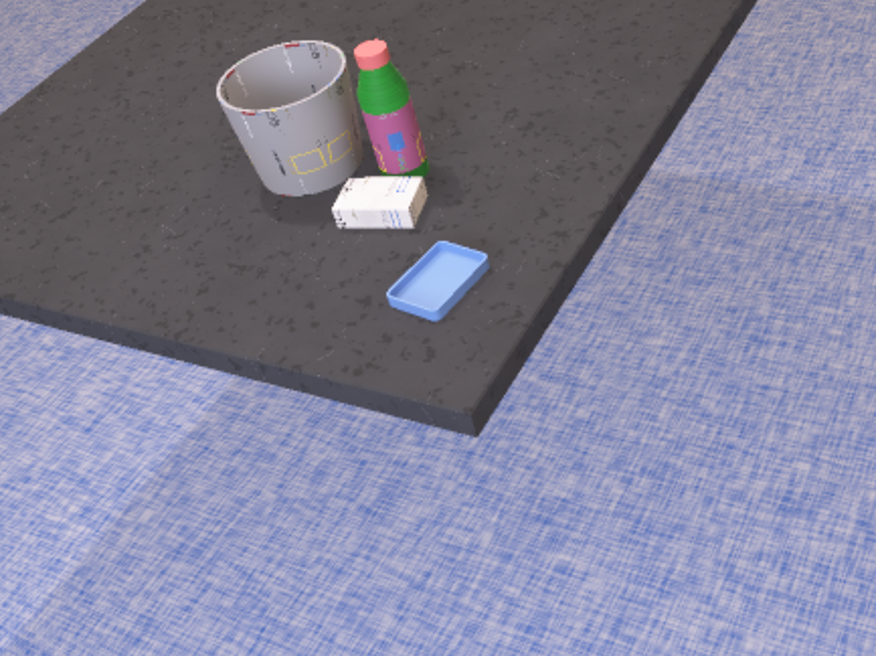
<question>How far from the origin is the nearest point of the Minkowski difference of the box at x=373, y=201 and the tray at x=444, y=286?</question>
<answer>4.9 cm.</answer>
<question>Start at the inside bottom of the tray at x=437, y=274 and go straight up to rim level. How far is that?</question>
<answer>0.9 cm.</answer>
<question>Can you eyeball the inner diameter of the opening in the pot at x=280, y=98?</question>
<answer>12.0 cm.</answer>
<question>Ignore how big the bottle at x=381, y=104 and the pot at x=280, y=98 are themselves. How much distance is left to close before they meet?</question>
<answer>2.0 cm.</answer>
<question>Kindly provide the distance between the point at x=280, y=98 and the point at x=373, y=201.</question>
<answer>19.6 cm.</answer>
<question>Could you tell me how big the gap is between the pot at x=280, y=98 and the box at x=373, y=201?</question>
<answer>2.9 cm.</answer>
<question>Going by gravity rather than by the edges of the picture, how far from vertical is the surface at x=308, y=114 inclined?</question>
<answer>4 deg.</answer>
